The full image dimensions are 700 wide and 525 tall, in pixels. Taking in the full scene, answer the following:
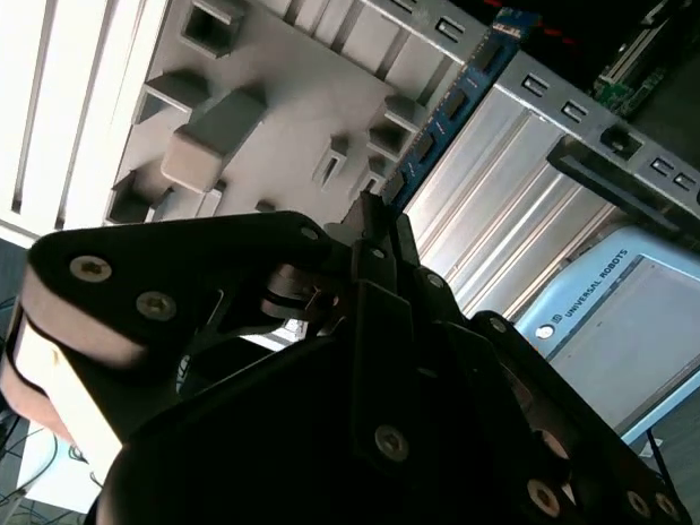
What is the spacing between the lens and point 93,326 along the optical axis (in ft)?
0.227

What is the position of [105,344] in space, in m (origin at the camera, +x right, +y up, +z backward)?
(-0.039, -0.013, -0.070)

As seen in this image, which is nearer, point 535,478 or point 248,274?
point 535,478

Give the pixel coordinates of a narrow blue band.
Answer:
(449, 101)

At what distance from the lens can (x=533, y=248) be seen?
425mm

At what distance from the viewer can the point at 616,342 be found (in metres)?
0.449

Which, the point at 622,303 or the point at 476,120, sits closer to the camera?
the point at 476,120

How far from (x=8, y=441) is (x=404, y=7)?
2336 mm

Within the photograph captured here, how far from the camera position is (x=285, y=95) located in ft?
1.147

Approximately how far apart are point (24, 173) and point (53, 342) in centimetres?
41.5

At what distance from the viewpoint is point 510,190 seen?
0.394 m

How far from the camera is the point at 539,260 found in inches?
17.05

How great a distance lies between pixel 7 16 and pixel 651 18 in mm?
436

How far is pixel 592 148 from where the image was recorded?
0.721 ft

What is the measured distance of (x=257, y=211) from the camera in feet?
1.321

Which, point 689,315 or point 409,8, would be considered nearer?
point 409,8

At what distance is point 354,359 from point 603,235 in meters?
0.385

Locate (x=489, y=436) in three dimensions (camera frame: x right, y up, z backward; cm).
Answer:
(2.3, -2.9, -7.5)
